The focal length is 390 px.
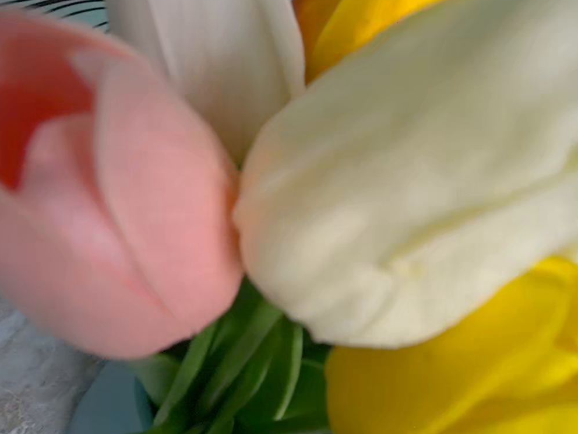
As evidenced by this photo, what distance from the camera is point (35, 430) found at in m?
0.28

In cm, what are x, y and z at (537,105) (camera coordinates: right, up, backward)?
(2.4, 1.0, -3.8)

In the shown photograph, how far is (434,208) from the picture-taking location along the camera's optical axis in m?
0.04

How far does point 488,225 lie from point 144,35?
5.1cm

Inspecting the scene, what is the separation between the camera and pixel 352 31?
74 mm

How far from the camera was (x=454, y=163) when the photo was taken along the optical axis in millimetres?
40

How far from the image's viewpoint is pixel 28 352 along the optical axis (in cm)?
29.7

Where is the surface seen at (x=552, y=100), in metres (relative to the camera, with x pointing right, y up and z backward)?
(0.026, 0.011, -0.038)

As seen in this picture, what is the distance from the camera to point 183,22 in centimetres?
5.7

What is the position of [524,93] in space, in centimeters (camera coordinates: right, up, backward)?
(2.3, 1.1, -3.9)

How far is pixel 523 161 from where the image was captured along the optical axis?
0.04m

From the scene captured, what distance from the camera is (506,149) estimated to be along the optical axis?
0.04 metres

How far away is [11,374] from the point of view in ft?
0.94
